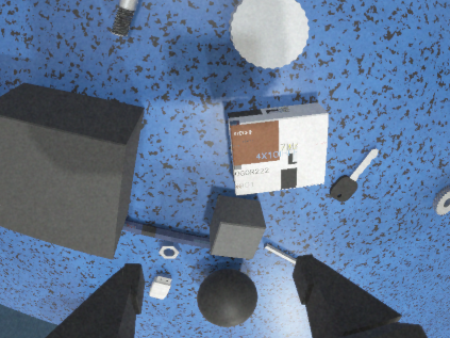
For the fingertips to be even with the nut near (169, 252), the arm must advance 0.117 meters.
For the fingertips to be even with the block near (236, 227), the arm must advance 0.082 meters.
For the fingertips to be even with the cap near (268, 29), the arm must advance 0.097 meters.
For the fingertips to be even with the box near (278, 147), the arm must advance 0.092 meters.
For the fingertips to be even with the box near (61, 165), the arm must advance 0.060 meters.
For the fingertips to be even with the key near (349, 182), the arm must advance 0.109 meters.
